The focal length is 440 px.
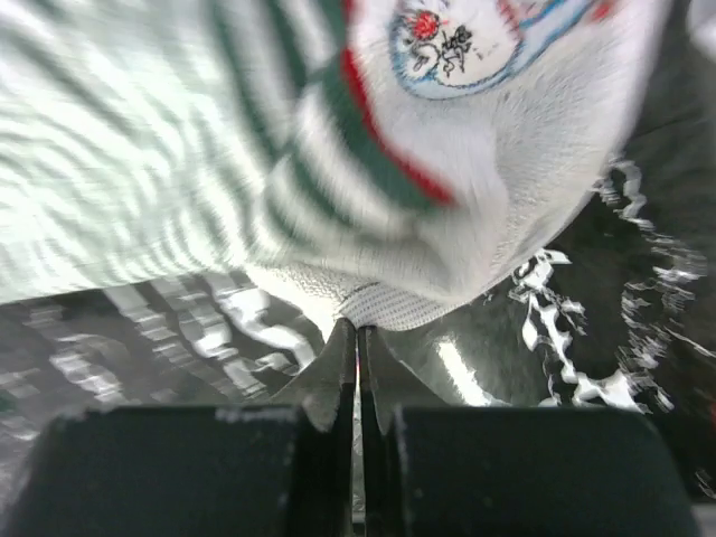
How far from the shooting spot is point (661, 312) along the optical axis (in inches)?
6.94

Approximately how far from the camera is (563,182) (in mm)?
145

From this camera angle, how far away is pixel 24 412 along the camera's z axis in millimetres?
375

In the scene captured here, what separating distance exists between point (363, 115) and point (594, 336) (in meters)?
0.14

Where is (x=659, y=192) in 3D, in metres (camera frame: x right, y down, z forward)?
(0.103, -0.028, 0.150)

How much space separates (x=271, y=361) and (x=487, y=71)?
0.615 ft

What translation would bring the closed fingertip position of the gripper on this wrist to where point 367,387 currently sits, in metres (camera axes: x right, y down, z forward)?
(0.003, 0.004, -0.060)

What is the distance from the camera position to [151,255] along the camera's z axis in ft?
0.72

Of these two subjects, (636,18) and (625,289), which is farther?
(625,289)

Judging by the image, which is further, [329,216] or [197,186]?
[197,186]

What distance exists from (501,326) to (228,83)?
0.15 m

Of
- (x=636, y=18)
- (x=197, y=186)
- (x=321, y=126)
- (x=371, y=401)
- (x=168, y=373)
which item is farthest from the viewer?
(x=168, y=373)

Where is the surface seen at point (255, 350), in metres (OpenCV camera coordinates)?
(-0.061, 0.044, 0.251)

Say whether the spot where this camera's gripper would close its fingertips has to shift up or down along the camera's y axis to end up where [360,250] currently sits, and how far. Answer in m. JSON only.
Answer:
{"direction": "up", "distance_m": 0.028}

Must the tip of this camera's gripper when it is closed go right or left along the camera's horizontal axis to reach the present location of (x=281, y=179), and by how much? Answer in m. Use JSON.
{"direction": "left", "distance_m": 0.030}

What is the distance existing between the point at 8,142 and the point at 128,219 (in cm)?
5.9

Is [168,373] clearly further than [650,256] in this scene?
Yes

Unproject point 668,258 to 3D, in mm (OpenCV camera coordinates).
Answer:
(115, -5, 163)

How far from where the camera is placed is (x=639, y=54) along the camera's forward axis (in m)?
0.12

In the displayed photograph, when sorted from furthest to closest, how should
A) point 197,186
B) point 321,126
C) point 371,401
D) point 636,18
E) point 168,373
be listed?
point 168,373, point 197,186, point 321,126, point 636,18, point 371,401

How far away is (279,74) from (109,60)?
0.232ft

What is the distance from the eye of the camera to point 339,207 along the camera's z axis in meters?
0.16

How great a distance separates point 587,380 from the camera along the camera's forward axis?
0.21 meters

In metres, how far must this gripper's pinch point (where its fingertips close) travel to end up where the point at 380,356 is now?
0.04

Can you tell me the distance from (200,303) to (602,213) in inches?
7.75

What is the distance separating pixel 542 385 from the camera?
21.5 centimetres

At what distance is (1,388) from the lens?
0.36m
